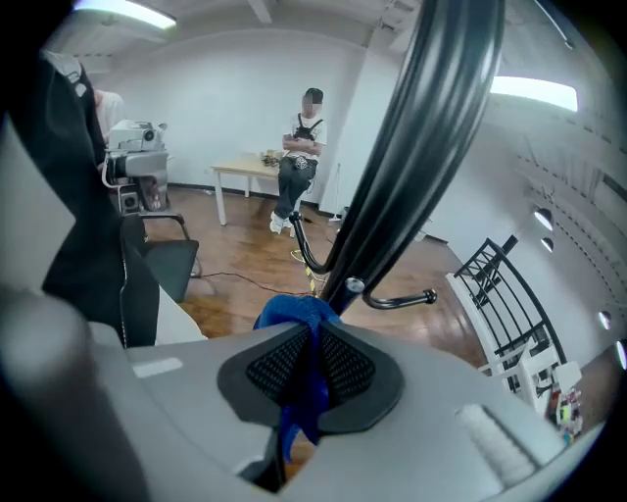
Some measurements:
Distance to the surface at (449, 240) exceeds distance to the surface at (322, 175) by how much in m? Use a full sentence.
The additional distance from the camera to the surface at (449, 240), beyond the surface at (322, 175), is 1.06 m.
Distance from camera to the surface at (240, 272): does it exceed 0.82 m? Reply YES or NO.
YES
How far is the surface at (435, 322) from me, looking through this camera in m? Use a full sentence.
From where the picture was taken, the surface at (435, 322) is about 1.38 m away.
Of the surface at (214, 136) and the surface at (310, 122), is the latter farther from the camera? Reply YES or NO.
NO
